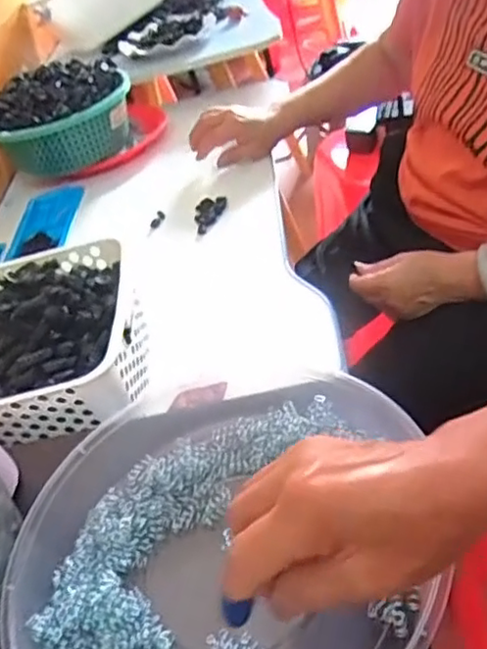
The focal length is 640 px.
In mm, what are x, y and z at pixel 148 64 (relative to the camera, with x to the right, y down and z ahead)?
(-172, -474, 1180)

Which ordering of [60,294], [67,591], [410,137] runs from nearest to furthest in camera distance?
[67,591], [60,294], [410,137]

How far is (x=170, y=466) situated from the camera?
413 mm

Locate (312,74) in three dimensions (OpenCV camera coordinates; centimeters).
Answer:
(21.8, -78.4, 200.2)

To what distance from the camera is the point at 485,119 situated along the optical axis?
0.68m

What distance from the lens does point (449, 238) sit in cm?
75.1

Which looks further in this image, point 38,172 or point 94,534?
point 38,172

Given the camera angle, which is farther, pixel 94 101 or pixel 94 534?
pixel 94 101

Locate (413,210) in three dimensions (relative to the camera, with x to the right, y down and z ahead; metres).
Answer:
(0.213, -0.143, 0.788)

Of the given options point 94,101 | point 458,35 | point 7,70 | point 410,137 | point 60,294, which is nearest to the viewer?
point 60,294

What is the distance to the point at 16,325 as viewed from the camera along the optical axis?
573 mm

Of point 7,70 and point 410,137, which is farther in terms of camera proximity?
point 7,70

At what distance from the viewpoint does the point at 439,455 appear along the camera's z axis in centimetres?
26.3

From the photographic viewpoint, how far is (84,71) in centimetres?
100.4

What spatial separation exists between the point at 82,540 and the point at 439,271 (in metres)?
0.48

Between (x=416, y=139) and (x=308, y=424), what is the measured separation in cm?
52.1

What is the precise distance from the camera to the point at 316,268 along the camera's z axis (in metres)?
1.02

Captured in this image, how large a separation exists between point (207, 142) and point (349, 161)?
384 millimetres

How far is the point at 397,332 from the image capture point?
0.75 metres

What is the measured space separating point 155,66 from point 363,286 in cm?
66.5

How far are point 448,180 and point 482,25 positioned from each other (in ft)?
0.56

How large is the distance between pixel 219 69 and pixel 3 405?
847 mm

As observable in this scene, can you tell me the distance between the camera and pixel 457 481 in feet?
0.82
